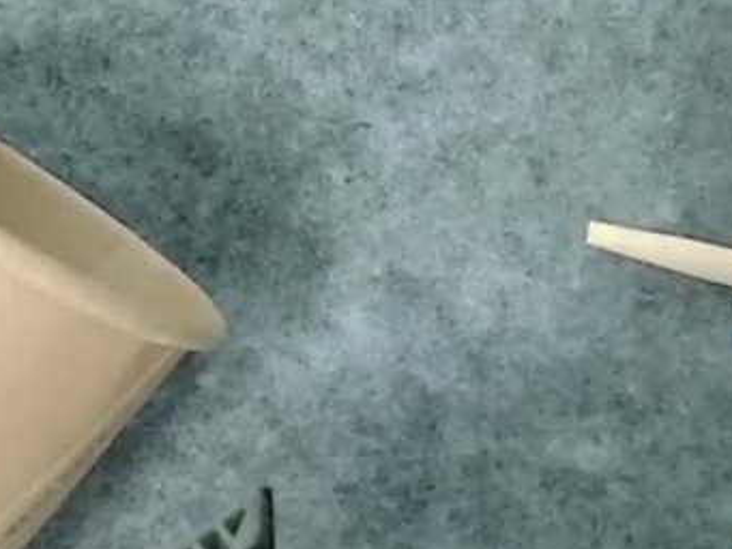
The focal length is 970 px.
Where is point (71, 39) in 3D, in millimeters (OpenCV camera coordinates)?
(-52, -41, 179)

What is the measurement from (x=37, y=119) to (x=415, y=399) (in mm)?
83

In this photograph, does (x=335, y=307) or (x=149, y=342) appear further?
(x=335, y=307)

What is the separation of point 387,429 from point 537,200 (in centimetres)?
4.5

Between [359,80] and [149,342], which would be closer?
[149,342]

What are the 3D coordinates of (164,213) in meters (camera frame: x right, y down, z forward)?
(-0.034, -0.010, 0.168)

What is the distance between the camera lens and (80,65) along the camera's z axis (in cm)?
17.7

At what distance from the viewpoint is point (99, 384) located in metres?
0.104

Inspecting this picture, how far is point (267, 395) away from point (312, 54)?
0.060 meters

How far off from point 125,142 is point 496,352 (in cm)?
7.4

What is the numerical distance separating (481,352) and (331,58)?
5.8cm

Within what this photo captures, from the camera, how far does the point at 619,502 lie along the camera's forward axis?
148 mm

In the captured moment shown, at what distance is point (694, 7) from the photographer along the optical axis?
0.554ft

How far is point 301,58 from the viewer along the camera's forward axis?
0.174 m

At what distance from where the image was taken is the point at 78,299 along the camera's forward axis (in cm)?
9.5

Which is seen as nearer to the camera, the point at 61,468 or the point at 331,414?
the point at 61,468

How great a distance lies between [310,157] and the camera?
16.8cm

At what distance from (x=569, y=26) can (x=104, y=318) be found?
10.5 centimetres

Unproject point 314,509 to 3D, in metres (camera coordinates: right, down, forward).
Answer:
(-0.008, 0.037, 0.151)

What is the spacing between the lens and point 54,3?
181mm

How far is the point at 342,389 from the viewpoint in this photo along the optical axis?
0.156 m
